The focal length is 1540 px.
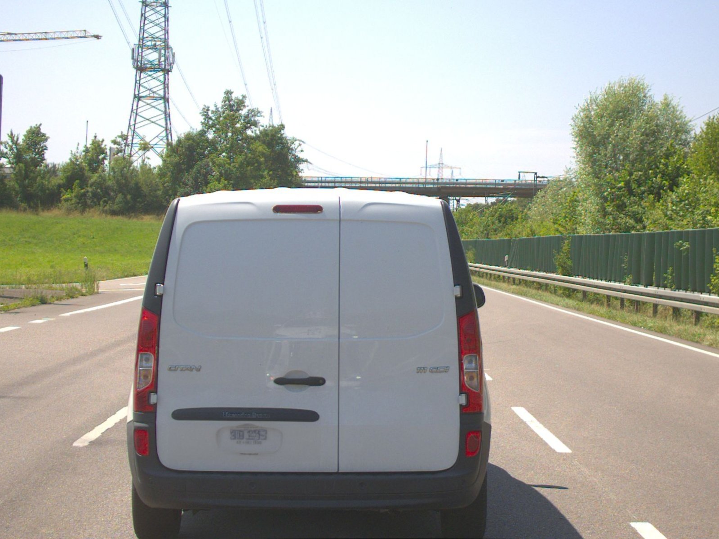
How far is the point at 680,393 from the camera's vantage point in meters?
16.2

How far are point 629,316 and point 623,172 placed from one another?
19.4 m

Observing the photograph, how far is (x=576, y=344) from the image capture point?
79.2ft

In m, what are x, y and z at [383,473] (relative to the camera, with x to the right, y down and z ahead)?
(0.11, 0.93, 7.08)

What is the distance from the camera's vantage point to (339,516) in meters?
7.03

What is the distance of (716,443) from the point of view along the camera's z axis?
1197 centimetres

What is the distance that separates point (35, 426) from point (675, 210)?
34.2 meters

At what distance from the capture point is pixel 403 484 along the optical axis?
7.05 meters

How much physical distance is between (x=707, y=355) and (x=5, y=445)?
13099 mm

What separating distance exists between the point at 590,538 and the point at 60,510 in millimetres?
2999

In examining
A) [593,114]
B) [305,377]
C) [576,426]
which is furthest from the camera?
[593,114]

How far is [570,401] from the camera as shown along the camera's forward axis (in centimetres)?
1507

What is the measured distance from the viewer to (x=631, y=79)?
53.8 meters

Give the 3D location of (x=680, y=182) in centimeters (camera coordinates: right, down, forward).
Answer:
(1051, -285, 5030)

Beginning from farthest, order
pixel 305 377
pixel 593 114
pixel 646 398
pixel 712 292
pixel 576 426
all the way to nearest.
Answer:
pixel 593 114 > pixel 712 292 > pixel 646 398 > pixel 576 426 > pixel 305 377

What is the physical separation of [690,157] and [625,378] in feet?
111

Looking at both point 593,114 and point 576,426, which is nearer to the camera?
point 576,426

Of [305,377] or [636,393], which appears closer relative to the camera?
[305,377]

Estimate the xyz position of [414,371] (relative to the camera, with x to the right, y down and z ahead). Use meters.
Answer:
(0.25, 0.47, 7.09)

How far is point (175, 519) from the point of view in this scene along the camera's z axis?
7.21 meters

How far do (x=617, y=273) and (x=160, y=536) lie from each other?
3342cm

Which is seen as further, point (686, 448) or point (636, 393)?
point (636, 393)

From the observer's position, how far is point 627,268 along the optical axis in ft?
126
